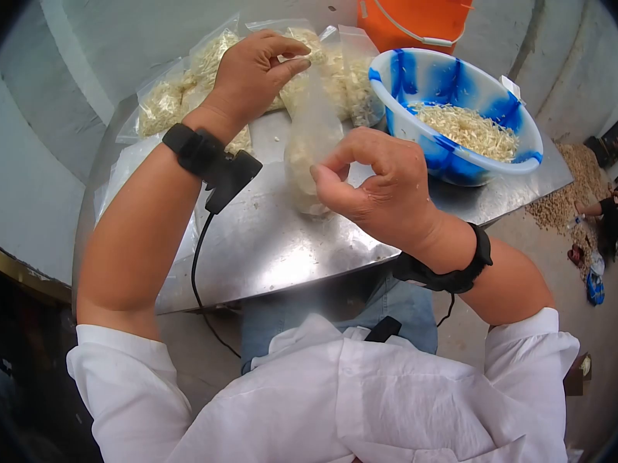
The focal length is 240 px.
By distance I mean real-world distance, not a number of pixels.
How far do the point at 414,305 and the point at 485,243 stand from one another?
0.329 meters

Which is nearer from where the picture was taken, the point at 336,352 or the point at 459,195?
the point at 336,352

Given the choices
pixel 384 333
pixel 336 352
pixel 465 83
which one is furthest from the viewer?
pixel 465 83

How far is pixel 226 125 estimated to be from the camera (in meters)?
0.181

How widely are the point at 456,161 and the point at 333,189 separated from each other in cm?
26.5

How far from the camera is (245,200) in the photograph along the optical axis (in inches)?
15.24

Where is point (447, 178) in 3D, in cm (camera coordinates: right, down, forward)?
(24.4, -9.3, 36.0)

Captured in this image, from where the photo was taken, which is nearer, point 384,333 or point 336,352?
point 336,352

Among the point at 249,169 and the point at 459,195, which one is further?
the point at 459,195

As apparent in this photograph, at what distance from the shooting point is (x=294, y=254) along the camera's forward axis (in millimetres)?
347

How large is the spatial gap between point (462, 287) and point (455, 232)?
5.9cm

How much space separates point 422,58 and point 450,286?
50.9 centimetres

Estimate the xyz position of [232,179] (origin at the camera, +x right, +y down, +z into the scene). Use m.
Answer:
(-0.076, -0.051, 0.225)

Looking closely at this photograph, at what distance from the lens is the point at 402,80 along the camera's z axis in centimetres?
42.6

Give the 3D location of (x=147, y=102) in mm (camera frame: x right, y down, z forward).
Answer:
(-406, -317, 423)

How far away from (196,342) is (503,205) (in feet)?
4.078

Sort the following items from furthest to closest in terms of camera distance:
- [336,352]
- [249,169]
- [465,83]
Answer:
1. [465,83]
2. [336,352]
3. [249,169]

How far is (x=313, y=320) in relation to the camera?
451mm

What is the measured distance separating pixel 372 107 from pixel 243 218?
0.314 metres

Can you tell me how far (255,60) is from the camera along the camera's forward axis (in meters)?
0.160

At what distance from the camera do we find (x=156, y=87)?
436mm

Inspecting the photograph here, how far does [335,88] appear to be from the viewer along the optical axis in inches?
16.33

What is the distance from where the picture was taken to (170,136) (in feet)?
0.549
